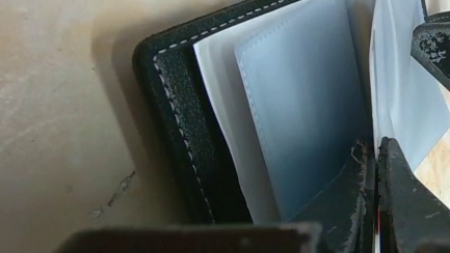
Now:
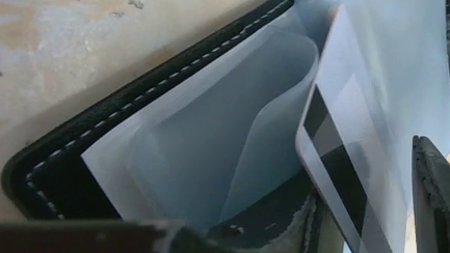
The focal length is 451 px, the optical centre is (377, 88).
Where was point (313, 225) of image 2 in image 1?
on the gripper
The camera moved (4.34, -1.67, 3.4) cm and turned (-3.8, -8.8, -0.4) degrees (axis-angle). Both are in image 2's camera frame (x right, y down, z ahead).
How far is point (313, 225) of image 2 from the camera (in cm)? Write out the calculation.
Same point in image 1: it moves with the camera, so can't triangulate
Depth ≈ 7.6 cm
